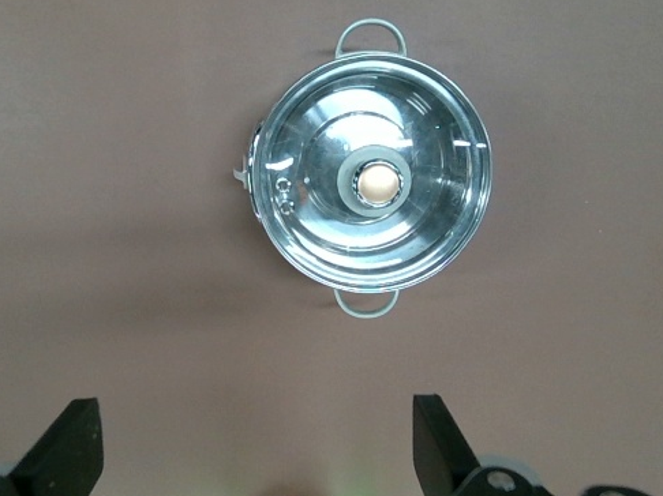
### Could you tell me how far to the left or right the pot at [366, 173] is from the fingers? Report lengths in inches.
right: 3.2 in

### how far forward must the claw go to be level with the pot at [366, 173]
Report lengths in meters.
~0.325 m

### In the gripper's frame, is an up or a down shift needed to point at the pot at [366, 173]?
up

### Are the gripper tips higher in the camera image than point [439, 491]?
yes

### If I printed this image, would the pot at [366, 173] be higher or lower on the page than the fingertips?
higher

